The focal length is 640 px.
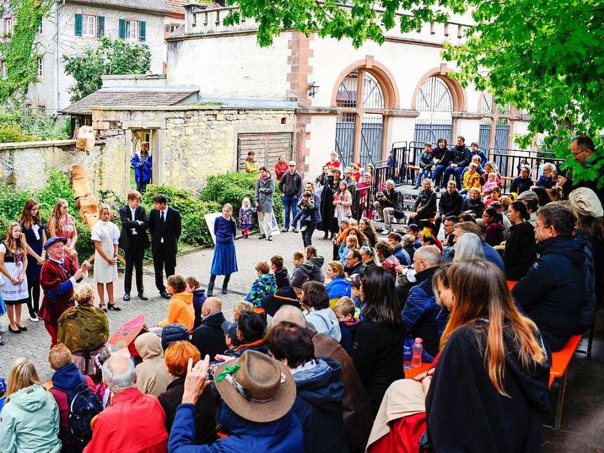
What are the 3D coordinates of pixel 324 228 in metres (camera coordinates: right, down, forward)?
(0.55, 0.05, 16.00)

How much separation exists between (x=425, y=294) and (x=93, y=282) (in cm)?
810

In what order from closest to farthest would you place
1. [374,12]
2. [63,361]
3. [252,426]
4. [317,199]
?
[252,426] < [63,361] < [374,12] < [317,199]

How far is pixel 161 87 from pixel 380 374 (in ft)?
78.1

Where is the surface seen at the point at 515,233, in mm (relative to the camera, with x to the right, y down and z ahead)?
(2575, 82, 7695)

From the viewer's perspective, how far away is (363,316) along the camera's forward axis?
5.21 m

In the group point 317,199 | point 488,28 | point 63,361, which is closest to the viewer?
point 63,361

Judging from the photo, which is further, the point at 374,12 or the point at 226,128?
the point at 226,128

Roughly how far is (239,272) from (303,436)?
1008cm

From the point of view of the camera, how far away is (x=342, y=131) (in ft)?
78.5

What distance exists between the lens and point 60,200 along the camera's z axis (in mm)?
10727

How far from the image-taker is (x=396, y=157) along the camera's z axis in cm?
2152

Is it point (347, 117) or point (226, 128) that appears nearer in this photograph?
point (226, 128)

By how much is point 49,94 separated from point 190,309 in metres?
36.1

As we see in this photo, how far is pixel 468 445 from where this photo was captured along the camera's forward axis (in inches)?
114

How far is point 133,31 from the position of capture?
44344 mm

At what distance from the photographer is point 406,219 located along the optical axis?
52.7 feet

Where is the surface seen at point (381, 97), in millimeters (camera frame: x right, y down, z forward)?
(3136, -5081, 25078)

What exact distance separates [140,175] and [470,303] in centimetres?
1574

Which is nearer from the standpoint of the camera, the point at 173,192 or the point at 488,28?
the point at 488,28

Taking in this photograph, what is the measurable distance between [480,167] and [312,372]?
1398 centimetres

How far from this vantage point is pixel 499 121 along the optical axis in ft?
97.6

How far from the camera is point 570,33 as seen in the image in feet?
23.2
